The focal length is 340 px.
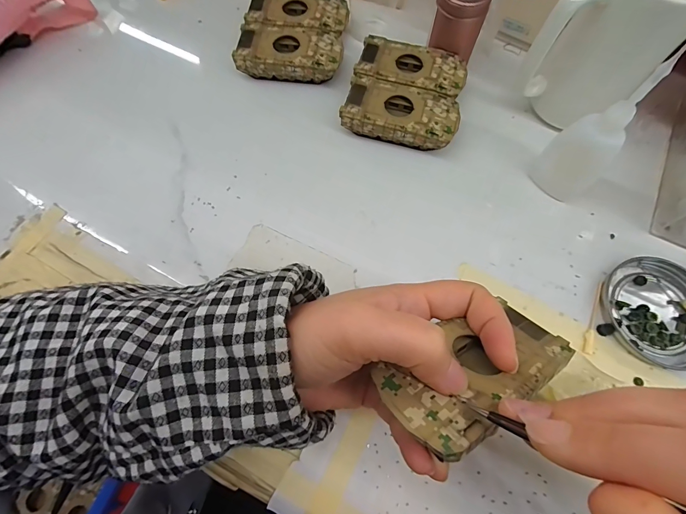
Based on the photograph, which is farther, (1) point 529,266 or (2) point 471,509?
(1) point 529,266

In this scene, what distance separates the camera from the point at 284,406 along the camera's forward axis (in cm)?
14.0

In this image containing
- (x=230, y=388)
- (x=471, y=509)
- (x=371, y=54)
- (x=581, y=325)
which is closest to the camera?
(x=230, y=388)

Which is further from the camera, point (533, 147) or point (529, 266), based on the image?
point (533, 147)

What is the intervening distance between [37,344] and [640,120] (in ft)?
1.597

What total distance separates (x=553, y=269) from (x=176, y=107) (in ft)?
1.164

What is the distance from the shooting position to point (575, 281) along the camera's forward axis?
26.0cm

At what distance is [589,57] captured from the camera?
0.259 meters

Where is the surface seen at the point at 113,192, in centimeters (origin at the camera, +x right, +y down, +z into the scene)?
(-19.6, -5.5, 29.3)

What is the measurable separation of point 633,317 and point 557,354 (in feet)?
0.445

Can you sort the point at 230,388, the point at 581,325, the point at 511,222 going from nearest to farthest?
the point at 230,388, the point at 581,325, the point at 511,222

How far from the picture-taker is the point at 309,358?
0.141 meters

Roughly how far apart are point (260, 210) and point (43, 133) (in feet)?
0.812

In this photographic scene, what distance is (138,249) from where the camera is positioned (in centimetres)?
26.7

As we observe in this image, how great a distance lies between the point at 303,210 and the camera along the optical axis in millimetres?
279

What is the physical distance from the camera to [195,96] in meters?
0.322

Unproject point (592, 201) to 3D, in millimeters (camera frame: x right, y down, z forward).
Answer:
(207, -46, 283)

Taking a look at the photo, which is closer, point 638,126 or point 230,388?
point 230,388

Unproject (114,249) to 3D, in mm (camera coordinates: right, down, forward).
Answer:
(-179, -6, 268)

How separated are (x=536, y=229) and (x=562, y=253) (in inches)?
1.07

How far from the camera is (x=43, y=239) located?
0.270 meters

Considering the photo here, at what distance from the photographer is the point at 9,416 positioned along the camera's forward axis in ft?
0.526

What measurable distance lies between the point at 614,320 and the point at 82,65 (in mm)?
521
